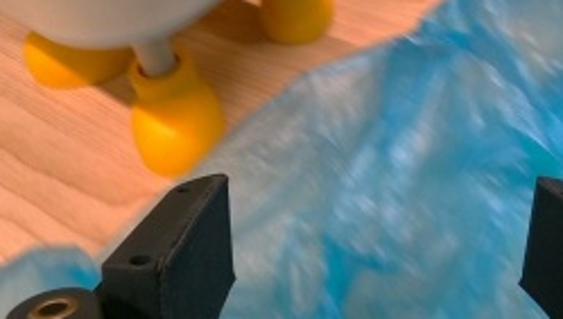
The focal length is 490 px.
**Question:** How far back from pixel (57, 23) is pixel (245, 1) along the optical axis? (in cm)
**Answer:** 12 centimeters.

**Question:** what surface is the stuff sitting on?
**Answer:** light wood-grain surface

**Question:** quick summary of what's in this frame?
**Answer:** Two dark gripper jaws over crumpled blue plastic on a wood-grain surface, with a pale object on rounded yellow feet at the top left.

**Question:** Need depth of pixel (161, 132) from the camera. (in cm)
**Answer:** 19 centimeters.

**Question:** Report the depth value at pixel (5, 100). (in cm)
**Answer:** 23 centimeters.

**Question:** Need to know the nearer one: the blue bag at (491, 164) or pixel (552, 207).
**Answer:** Pixel (552, 207).

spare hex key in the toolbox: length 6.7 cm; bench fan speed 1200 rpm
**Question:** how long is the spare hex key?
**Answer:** The spare hex key is 6.7 cm long.

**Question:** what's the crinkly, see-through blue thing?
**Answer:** thin plastic, likely a bag

